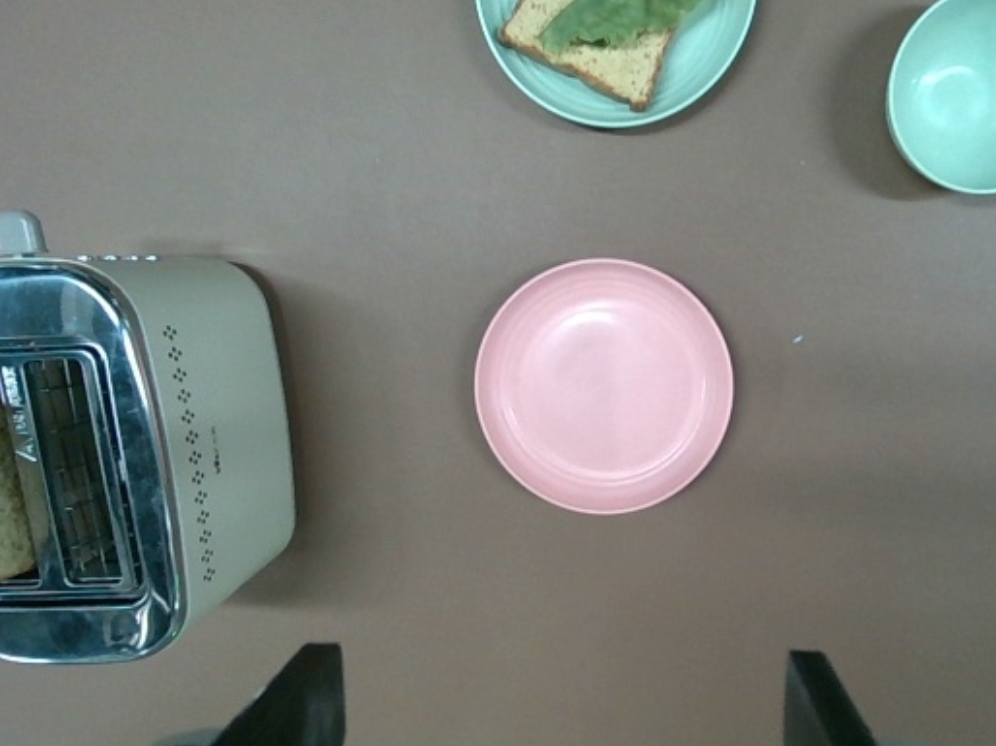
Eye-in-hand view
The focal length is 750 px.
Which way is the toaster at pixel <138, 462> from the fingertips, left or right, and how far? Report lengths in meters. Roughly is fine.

For the toaster at pixel <138, 462>: 0.27 meters to the left.

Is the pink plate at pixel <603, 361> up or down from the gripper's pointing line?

To aim directly at the pink plate at pixel <603, 361>, the end effector must shift, in its own frame, up.

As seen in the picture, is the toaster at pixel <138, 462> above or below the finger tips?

The toaster at pixel <138, 462> appears above the finger tips in the picture.

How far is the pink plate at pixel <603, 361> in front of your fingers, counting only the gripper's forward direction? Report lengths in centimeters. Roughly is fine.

Roughly 44 centimeters.

